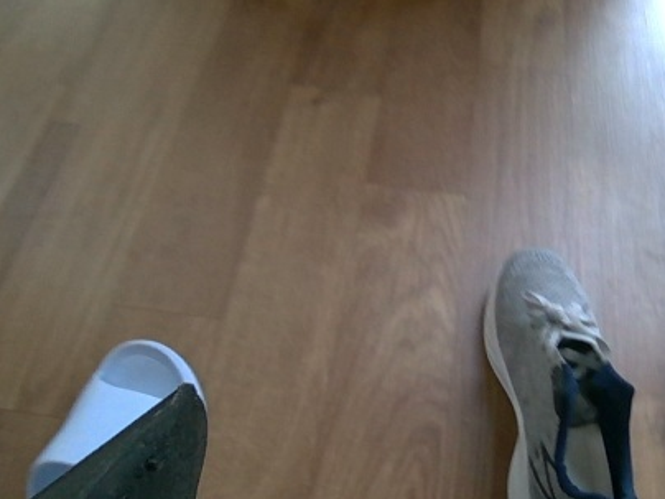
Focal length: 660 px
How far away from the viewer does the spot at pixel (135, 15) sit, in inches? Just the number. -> 33.1
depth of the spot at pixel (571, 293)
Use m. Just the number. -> 0.517
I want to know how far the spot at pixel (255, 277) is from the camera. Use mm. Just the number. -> 626
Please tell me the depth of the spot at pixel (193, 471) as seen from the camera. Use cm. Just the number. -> 10.0
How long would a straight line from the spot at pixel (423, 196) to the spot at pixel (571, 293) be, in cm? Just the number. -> 20.1
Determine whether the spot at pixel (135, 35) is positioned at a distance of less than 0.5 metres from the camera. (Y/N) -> N
